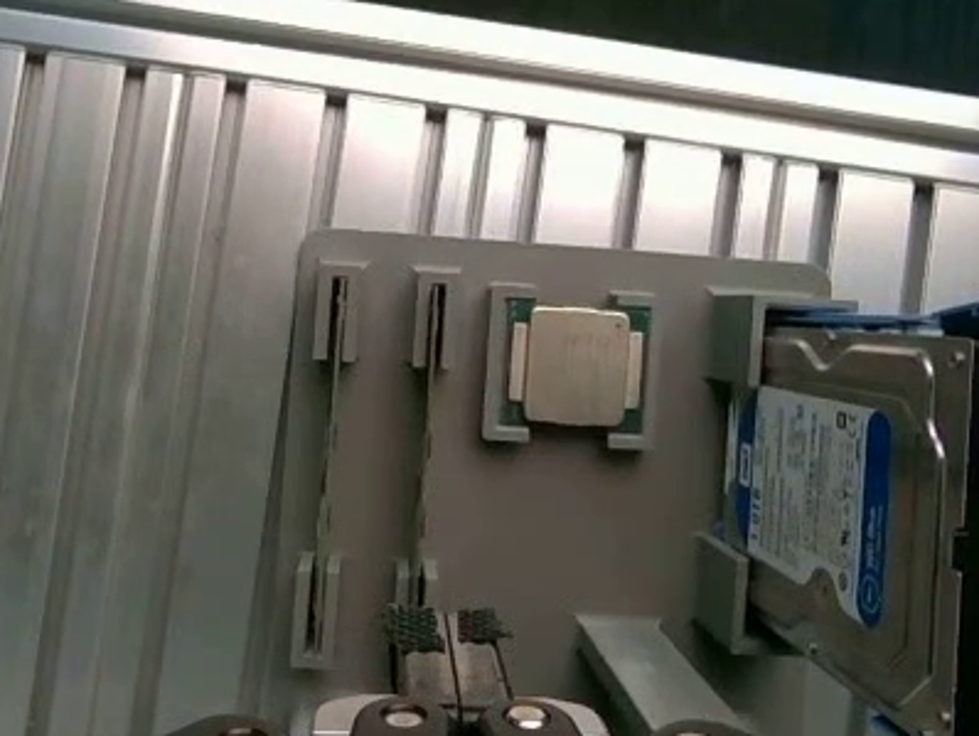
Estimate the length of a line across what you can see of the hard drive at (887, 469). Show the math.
Physical span: about 10.0 cm
Edges: (876, 709), (894, 333)
Span in the image = sqrt((894 - 876)^2 + (709 - 333)^2) = 376 px
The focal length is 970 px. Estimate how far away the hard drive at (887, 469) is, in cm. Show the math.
Depth = focal length * physical span / span in the image = 970 * 10.0 / 376 = 25.8 cm
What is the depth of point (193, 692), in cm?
37.1
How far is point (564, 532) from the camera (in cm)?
37.1
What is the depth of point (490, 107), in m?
0.386
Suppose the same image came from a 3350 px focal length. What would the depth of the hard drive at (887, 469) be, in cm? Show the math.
Depth = focal length * physical span / span in the image = 3350 * 10.0 / 376 = 89.1 cm
